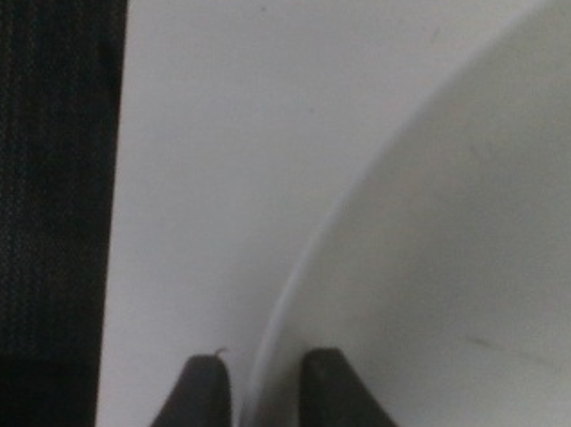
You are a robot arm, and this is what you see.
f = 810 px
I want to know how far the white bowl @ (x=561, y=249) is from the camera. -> 135 millimeters
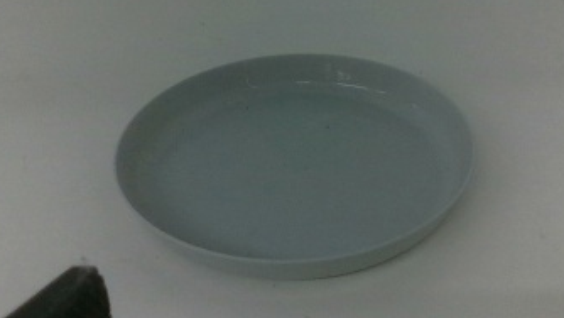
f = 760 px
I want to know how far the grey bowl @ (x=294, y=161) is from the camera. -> 408 millimeters
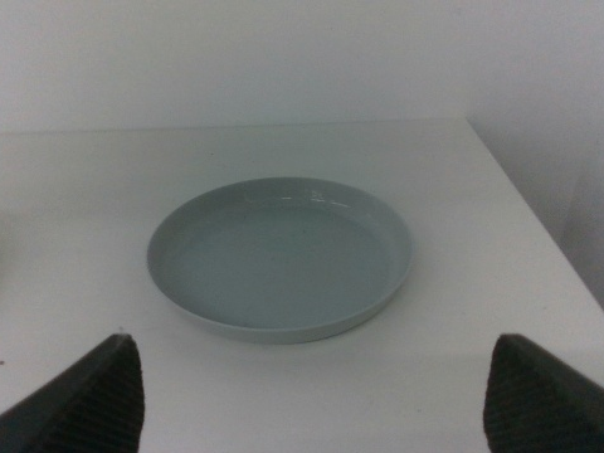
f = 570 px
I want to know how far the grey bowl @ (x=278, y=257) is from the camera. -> 406 millimeters
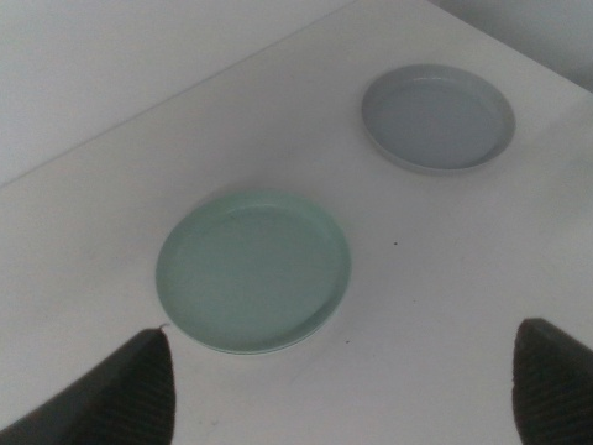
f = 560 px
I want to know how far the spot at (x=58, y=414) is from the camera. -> 85 millimeters
